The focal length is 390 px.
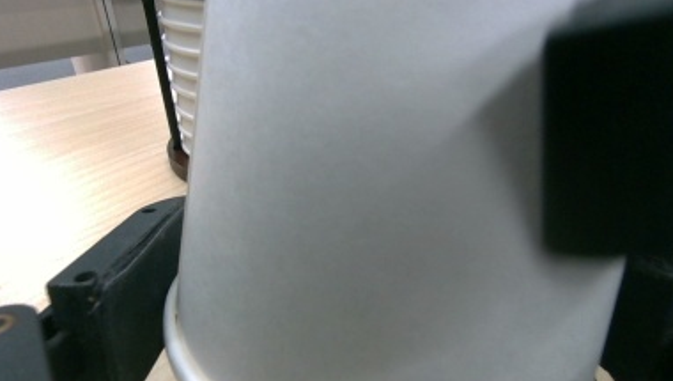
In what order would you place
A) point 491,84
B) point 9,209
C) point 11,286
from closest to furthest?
point 491,84
point 11,286
point 9,209

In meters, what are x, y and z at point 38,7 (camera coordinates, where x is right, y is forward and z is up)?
(-1.079, 1.354, 0.660)

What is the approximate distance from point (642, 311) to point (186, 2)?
0.775 ft

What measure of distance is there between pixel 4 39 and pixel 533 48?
1.82 metres

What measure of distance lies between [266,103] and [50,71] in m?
2.16

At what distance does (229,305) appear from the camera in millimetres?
61

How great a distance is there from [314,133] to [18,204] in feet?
0.92

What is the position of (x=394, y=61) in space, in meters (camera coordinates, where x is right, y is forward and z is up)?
(0.007, 0.045, 0.015)

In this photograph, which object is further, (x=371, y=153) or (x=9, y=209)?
(x=9, y=209)

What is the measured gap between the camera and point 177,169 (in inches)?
10.64

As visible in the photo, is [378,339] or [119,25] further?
[119,25]

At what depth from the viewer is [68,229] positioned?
0.741 feet

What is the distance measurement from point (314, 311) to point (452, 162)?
28mm

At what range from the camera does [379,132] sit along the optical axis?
0.156 ft

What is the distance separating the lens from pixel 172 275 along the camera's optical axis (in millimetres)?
79

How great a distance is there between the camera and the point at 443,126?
0.154 feet

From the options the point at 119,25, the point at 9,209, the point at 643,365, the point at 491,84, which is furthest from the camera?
the point at 119,25

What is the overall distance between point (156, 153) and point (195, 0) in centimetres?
13.6

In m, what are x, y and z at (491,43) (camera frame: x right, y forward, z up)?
(0.018, 0.045, 0.017)

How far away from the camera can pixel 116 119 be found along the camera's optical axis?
0.35 m

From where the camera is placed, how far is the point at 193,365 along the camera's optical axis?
69 millimetres

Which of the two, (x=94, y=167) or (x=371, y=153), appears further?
(x=94, y=167)

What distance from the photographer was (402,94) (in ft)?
0.15
